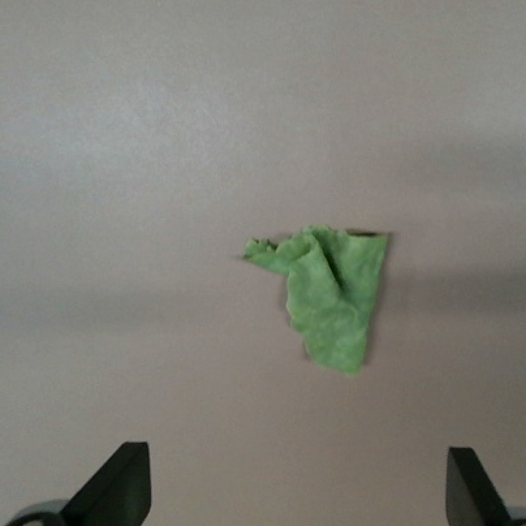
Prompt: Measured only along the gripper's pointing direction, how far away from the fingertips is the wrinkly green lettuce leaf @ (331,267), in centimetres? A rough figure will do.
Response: 21 centimetres

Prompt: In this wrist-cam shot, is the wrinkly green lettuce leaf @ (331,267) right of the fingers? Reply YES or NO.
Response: YES

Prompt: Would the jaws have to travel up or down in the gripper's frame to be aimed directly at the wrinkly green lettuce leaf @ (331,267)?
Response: up

